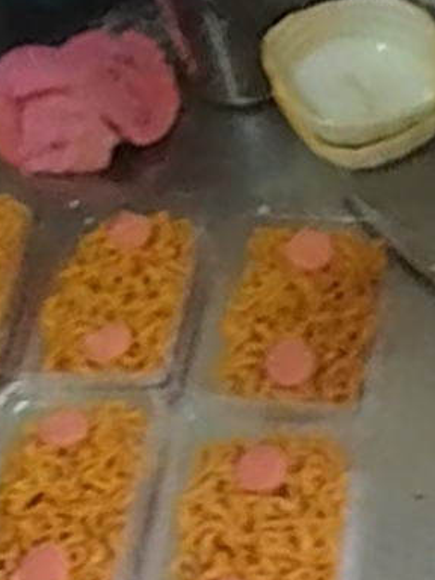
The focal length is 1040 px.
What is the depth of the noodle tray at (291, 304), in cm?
50.8
